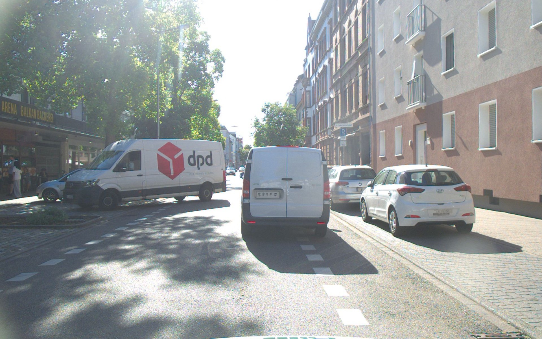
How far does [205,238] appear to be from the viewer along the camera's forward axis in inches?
380

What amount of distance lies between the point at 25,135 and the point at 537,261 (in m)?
28.4

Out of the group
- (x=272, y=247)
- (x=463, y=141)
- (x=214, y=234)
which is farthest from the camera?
(x=463, y=141)

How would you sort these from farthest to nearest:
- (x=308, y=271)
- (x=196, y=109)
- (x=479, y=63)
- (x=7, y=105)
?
(x=196, y=109)
(x=7, y=105)
(x=479, y=63)
(x=308, y=271)

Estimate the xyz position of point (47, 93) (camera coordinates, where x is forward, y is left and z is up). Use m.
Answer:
(20.92, 10.44, 3.18)

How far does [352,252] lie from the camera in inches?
324

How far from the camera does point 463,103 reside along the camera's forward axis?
52.3ft

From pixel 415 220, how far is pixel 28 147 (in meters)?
25.3

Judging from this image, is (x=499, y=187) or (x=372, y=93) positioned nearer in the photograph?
(x=499, y=187)

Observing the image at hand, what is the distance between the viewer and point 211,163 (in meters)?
19.7

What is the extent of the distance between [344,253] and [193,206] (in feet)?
34.9

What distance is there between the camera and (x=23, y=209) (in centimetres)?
1697

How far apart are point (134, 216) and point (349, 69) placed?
976 inches

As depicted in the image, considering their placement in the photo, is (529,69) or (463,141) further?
(463,141)

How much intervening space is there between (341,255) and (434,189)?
8.68 ft

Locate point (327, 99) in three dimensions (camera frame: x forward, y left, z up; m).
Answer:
(45.07, -5.17, 6.36)

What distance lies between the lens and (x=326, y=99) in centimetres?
4560

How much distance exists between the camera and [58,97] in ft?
75.0

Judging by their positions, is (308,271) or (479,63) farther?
(479,63)

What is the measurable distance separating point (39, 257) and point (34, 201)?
45.2ft

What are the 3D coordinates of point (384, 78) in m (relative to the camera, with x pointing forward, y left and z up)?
(25.13, -6.03, 4.65)

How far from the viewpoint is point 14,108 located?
2235 cm

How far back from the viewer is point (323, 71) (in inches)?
1853
